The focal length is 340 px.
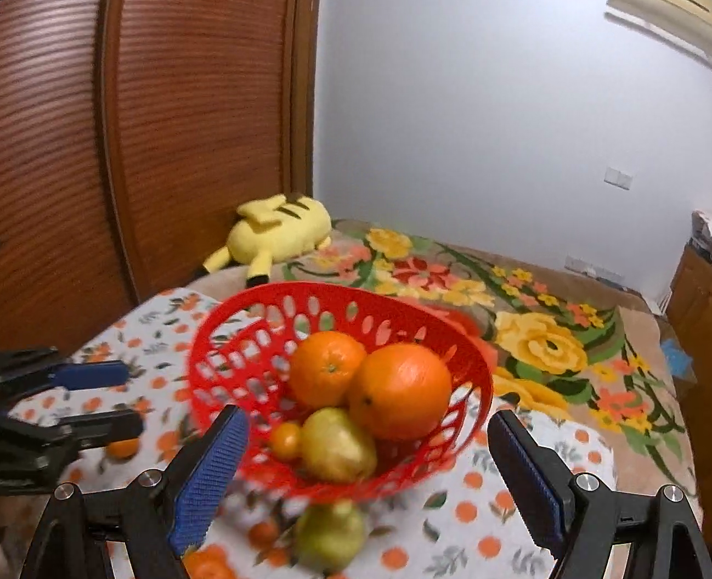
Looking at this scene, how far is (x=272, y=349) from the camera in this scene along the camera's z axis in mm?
339

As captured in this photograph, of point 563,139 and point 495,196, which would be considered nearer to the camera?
point 563,139

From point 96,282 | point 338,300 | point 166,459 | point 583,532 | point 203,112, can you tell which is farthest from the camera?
point 203,112

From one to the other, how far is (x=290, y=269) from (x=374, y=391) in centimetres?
85.2

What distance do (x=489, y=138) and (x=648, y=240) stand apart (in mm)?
1153

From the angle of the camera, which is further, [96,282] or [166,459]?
[96,282]

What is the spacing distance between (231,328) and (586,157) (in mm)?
1967

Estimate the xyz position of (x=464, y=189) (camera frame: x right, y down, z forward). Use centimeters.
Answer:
(65.8, -62.1, 193.6)

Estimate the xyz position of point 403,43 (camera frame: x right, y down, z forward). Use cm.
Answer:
(27.1, -151.1, 164.4)

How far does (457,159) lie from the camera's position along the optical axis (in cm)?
187.3

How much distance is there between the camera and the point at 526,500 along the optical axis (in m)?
0.069

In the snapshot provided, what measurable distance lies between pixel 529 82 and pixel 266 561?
2.122 meters

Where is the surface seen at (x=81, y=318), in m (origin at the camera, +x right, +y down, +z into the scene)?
(-0.731, 0.058, 0.676)

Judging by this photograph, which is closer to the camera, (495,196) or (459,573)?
(459,573)

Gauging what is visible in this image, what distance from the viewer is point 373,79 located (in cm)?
185.1

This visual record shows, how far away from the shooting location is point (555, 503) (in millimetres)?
58

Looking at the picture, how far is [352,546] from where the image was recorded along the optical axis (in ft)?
0.595

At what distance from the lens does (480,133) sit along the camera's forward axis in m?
1.727

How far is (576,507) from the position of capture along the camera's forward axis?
55mm

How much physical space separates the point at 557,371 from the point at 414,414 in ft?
2.419

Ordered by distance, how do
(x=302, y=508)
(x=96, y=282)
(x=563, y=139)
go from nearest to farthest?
(x=302, y=508)
(x=96, y=282)
(x=563, y=139)

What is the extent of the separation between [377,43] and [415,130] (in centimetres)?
64.9

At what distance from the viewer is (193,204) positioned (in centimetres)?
91.5
